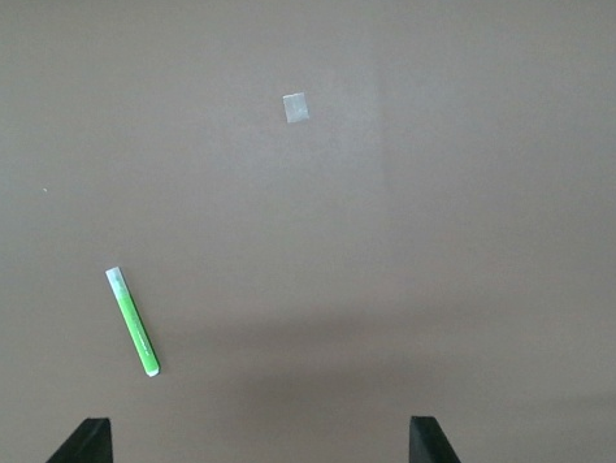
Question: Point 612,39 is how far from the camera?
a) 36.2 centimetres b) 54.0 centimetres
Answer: b

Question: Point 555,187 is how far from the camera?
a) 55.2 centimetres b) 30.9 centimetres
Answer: a

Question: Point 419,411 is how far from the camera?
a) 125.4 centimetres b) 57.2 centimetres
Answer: b

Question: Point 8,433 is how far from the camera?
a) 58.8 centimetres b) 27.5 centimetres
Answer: a

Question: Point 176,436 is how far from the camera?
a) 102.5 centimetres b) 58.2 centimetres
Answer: b

